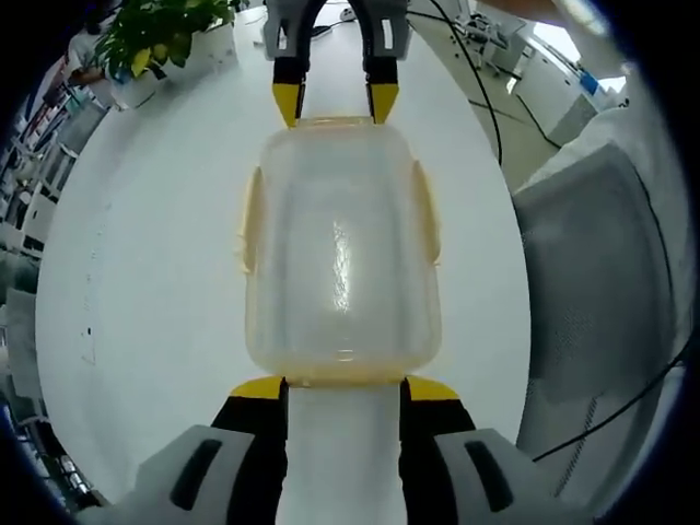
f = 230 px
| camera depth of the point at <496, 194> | 21.6 cm |
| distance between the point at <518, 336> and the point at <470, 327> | 6.3 cm |
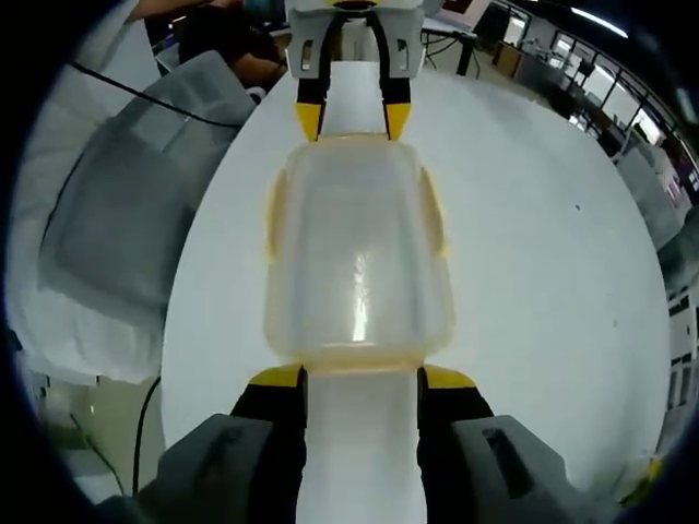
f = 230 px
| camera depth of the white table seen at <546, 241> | 22.8 cm |
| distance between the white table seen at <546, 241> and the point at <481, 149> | 17.4 cm |
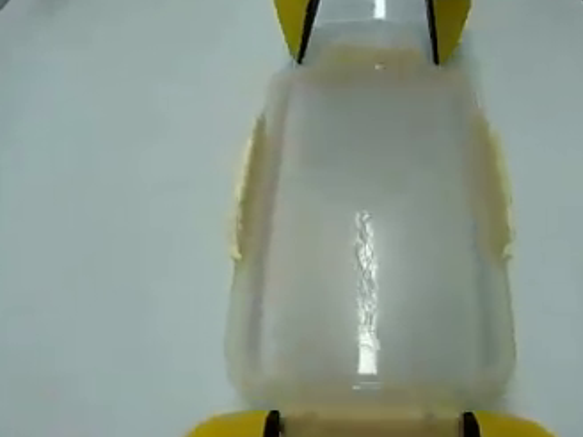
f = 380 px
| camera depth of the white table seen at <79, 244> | 19.7 cm |
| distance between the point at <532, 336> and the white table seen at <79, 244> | 23.6 cm |
